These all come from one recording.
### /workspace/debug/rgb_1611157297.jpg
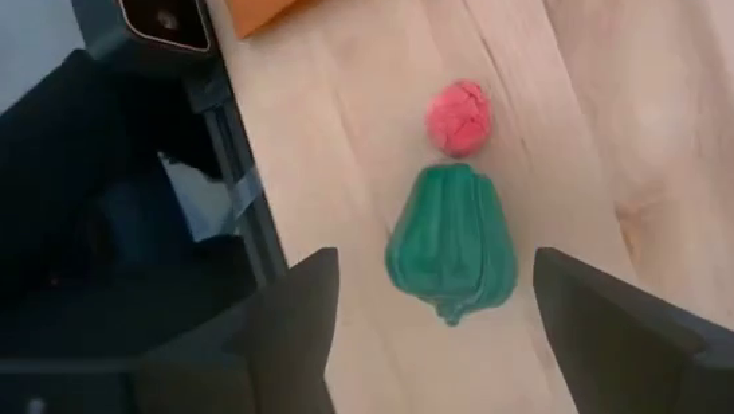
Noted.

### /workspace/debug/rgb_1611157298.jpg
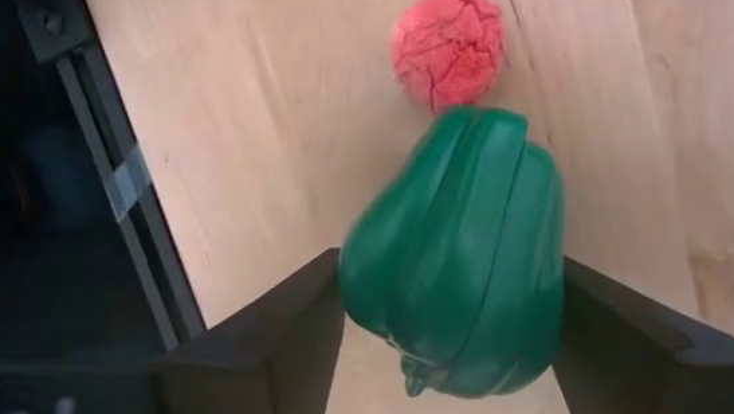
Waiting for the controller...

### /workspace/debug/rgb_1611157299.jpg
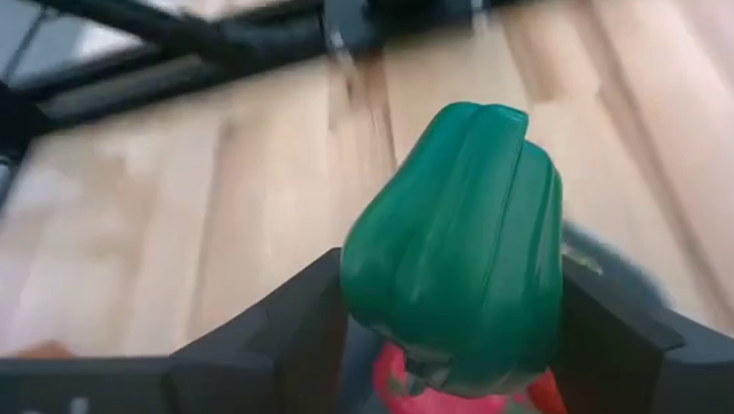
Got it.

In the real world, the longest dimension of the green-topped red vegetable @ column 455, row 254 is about 5.7 centimetres.
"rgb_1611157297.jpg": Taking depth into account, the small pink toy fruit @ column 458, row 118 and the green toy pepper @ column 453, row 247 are 5.2 centimetres apart.
